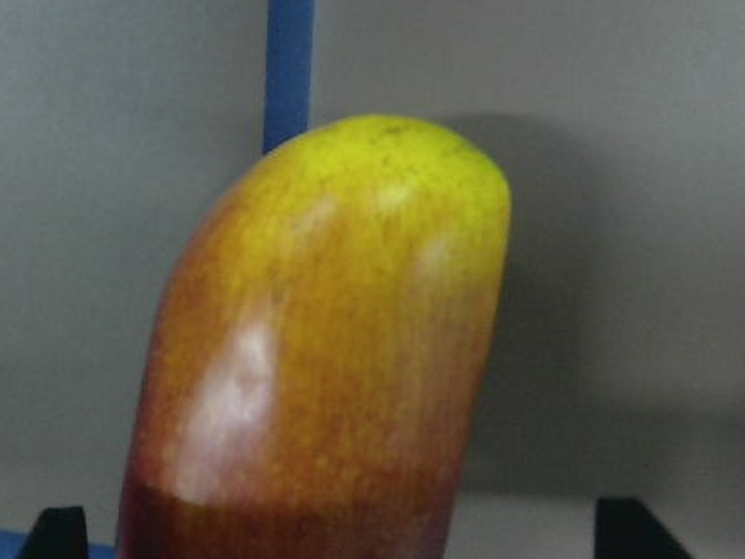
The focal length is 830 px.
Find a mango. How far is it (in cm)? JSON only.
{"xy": [320, 399], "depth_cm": 13.2}
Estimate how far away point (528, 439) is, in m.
0.180
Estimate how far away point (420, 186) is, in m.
0.133
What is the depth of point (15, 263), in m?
0.197
